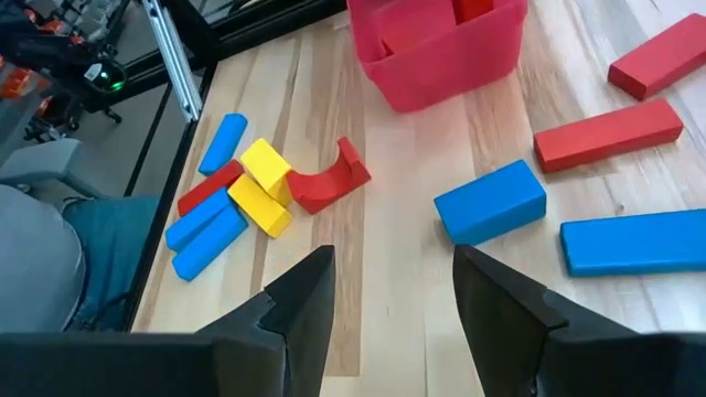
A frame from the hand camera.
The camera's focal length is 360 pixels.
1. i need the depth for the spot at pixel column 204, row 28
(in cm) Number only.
47.1
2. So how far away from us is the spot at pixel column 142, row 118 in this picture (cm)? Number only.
244.4
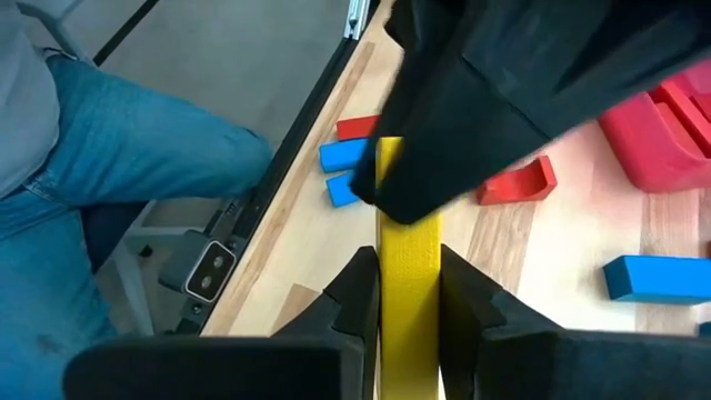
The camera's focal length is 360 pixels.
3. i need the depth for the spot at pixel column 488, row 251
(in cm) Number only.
30.6
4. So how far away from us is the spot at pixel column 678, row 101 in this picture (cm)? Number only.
32.0
